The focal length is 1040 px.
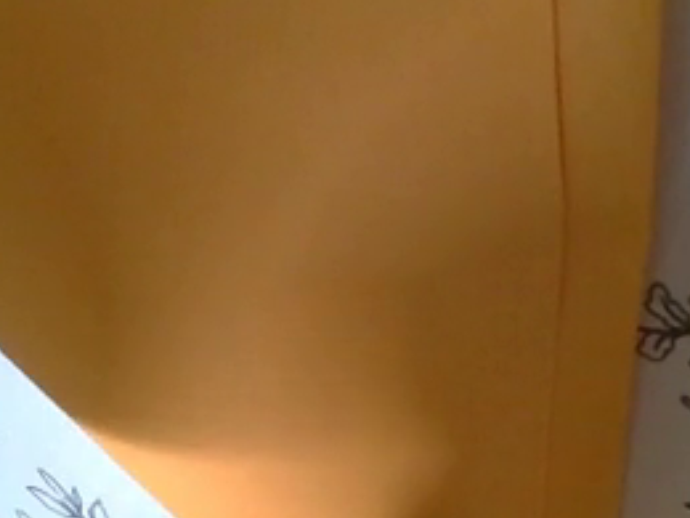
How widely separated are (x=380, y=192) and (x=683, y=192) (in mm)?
21

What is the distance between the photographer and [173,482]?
0.338 ft

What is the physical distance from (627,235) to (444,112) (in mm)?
14

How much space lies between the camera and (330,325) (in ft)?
0.266

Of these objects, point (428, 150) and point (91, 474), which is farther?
point (91, 474)

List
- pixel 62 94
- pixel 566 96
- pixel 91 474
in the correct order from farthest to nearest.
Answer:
pixel 91 474 → pixel 62 94 → pixel 566 96

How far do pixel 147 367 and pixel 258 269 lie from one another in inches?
0.77

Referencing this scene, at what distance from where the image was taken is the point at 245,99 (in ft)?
0.245

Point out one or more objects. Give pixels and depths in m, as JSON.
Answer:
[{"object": "paper", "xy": [221, 126], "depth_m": 0.077}]

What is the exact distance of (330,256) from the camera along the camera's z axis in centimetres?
7.8

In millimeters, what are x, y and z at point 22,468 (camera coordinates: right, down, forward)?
(-36, 24, 119)

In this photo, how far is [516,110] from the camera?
0.214 feet

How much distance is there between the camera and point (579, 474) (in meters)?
0.078

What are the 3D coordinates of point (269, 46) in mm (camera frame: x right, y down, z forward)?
(-5, -15, 72)

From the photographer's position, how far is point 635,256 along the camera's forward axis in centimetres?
6.7

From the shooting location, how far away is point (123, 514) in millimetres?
114

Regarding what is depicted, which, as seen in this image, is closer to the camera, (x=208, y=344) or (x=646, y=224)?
(x=646, y=224)
